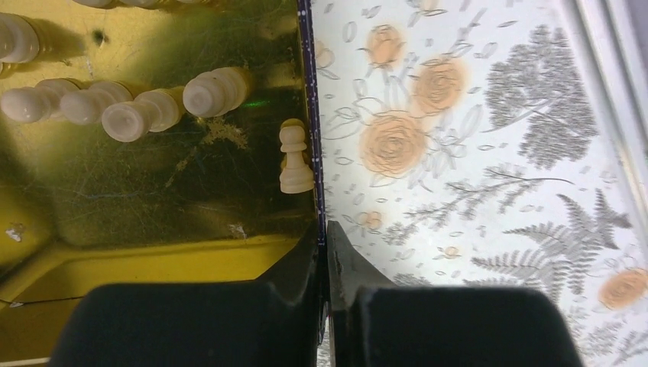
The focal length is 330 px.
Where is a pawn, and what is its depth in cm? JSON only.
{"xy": [84, 103], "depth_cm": 14.9}
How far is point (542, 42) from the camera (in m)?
0.182
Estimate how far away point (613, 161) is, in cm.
21.8
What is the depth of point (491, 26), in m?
0.177
